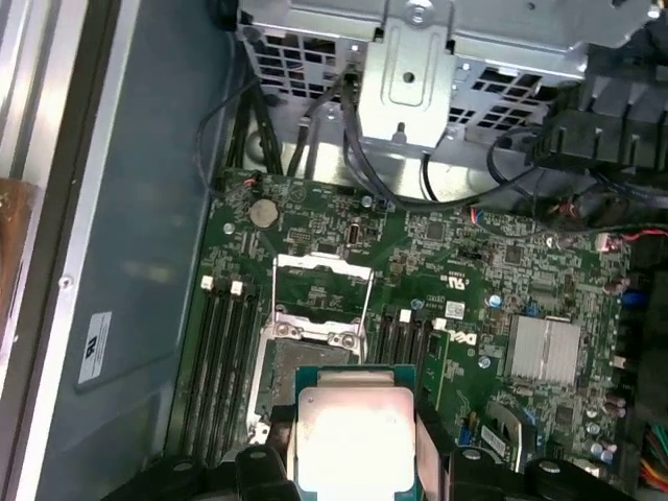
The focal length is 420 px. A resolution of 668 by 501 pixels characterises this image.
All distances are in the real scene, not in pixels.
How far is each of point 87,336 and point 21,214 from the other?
7.89 inches

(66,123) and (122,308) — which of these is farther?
(122,308)

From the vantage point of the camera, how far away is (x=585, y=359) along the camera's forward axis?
29.0cm

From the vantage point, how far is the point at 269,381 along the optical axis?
288mm

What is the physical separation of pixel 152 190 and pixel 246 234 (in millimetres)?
90

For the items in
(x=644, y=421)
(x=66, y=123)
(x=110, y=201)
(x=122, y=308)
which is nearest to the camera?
(x=66, y=123)

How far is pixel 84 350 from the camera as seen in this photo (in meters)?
0.176

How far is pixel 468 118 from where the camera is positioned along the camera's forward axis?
29.8 cm

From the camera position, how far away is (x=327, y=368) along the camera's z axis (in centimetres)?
15.5

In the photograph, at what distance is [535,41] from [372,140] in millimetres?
104

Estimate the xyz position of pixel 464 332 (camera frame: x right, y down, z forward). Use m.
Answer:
(0.094, 0.055, 0.292)

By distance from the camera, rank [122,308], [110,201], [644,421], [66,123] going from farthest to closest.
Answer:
[644,421] > [122,308] > [110,201] > [66,123]

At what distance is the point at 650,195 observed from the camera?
241 millimetres

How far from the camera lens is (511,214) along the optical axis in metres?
0.298

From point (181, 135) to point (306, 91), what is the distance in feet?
0.345

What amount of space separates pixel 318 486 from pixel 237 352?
156mm

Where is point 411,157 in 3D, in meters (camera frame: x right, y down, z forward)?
(0.061, -0.074, 0.315)

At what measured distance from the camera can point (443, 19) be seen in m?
0.223

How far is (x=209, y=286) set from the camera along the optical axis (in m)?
0.276

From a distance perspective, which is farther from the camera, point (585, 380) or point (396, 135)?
point (585, 380)

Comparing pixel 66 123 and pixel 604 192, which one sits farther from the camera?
pixel 604 192

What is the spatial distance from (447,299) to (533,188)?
0.100 m

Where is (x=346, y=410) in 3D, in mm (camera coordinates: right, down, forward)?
(5, 55, 147)
